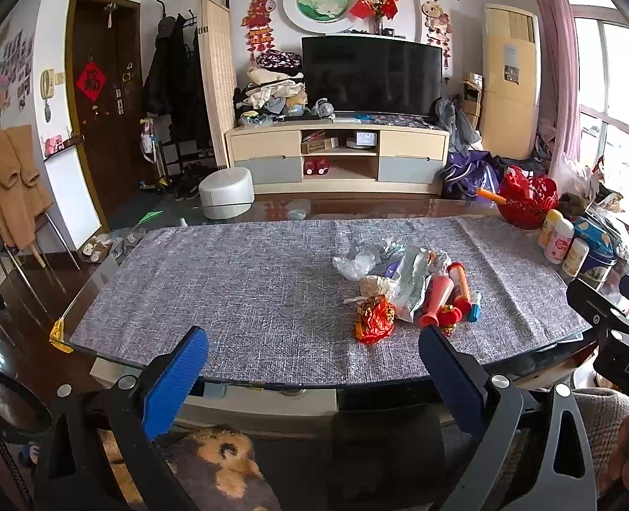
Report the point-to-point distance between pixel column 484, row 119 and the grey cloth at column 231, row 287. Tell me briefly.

Roughly 209.6 cm.

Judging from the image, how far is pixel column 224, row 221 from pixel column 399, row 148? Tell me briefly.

Estimated: 131.0 cm.

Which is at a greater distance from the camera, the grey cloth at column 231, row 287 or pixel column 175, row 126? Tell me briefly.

Pixel column 175, row 126 is the more distant one.

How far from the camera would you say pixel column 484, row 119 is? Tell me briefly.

147.6 cm from the camera.

